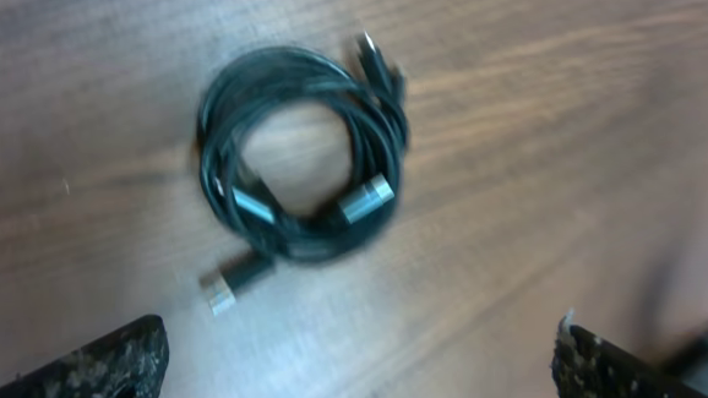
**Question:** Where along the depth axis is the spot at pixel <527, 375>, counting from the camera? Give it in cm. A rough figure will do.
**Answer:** 34

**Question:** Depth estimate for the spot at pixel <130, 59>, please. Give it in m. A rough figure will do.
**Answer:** 0.18

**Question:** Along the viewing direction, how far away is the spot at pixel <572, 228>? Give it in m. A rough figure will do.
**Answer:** 0.32

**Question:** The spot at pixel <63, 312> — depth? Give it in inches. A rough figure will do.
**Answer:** 8

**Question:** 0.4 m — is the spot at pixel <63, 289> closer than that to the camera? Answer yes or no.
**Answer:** Yes

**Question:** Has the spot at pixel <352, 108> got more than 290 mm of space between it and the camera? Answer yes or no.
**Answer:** No

